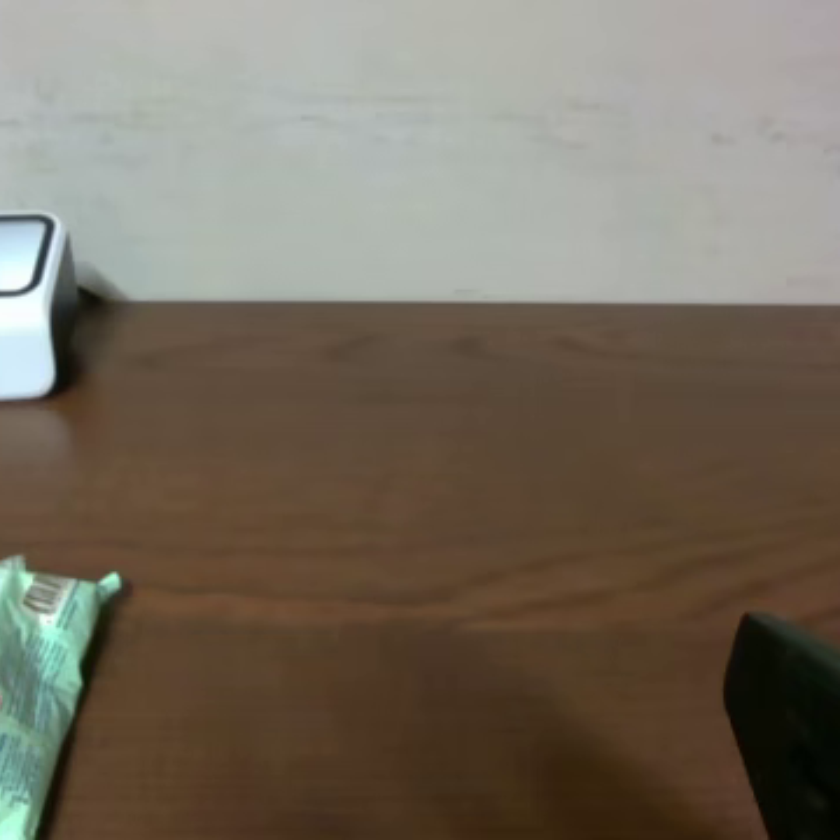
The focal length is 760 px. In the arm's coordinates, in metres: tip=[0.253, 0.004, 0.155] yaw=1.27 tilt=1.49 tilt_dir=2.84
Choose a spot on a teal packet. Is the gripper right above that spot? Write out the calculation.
Teal packet: pixel (15, 614)
Going straight down, the gripper lands: below the picture
Error right in the picture ≈ -0.121 m
Error up in the picture ≈ 0.141 m
Picture right, in the arm's axes = (cos(yaw), sin(yaw)) = (cos(1.27), sin(1.27)) = (0.296, 0.955)
Picture up, in the arm's axes = (-sin(yaw), cos(yaw)) = (-0.955, 0.296)
Move = error right * picture right + error up * picture up = -0.121 * (0.296, 0.955) + 0.141 * (-0.955, 0.296) = (-0.170, -0.074) m
Goal = tip + move = (0.253, 0.004) + (-0.170, -0.074) = (0.083, -0.070) m
Length of the move = sqrt((-0.170)^2 + (-0.074)^2) = 0.185 m
Lined up (within 0.02 m)? 0.185 >= 0.02, so no
